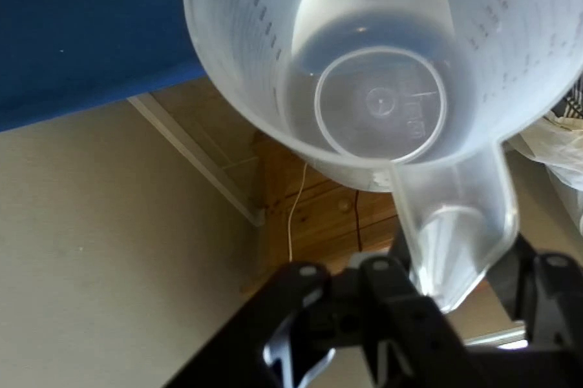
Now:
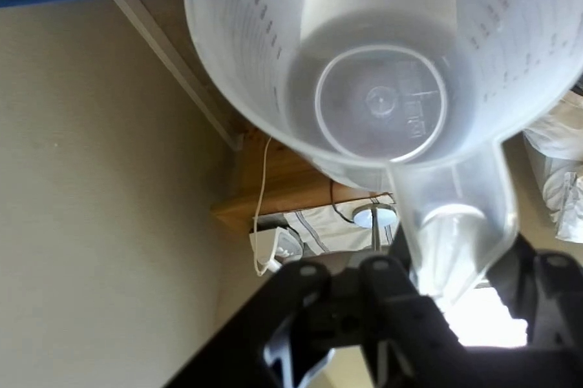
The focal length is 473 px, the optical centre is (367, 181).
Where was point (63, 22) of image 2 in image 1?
[81, 127]
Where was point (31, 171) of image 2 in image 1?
[58, 280]
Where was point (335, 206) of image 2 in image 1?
hidden
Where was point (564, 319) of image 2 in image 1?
on the gripper
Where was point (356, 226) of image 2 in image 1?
hidden
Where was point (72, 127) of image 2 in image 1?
[96, 229]
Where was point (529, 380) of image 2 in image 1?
on the gripper
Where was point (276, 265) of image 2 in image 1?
hidden
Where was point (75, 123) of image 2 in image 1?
[99, 224]
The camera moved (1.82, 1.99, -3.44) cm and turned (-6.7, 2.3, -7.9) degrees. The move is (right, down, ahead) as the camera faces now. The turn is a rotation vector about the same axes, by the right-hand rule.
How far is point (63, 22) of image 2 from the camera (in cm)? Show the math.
In image 1: (81, 127)
Lens distortion: small
With the camera's turn undone = (81, 127) rotated by (6.7, -2.3, 7.9) degrees = (61, 25)
Parallax in y = 25 − 22 = 3 px, too small to triangulate
Estimated depth ≈ 110.4 cm
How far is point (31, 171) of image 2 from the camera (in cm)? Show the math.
In image 1: (58, 280)
Lens distortion: small
With the camera's turn undone = (58, 280) rotated by (6.7, -2.3, 7.9) degrees = (27, 180)
Parallax in y = 180 − 171 = 9 px, too small to triangulate
Estimated depth ≈ 96.0 cm
